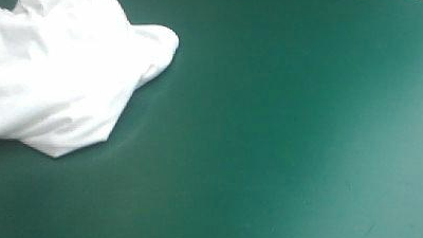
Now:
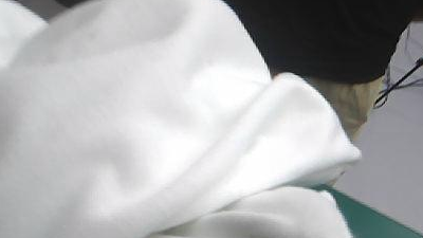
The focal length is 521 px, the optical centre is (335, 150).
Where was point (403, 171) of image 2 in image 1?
out of view
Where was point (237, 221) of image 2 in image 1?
out of view
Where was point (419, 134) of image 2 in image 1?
out of view
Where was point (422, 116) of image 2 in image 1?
out of view
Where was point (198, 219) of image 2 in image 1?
out of view
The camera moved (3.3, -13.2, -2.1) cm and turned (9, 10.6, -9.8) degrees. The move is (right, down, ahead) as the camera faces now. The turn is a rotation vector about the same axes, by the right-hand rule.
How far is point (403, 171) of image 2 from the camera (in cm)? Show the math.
Match in image 1: out of view, so can't triangulate
Estimated depth ≈ 223.9 cm
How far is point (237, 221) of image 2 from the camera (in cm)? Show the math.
Match in image 1: out of view, so can't triangulate
Estimated depth ≈ 12.1 cm
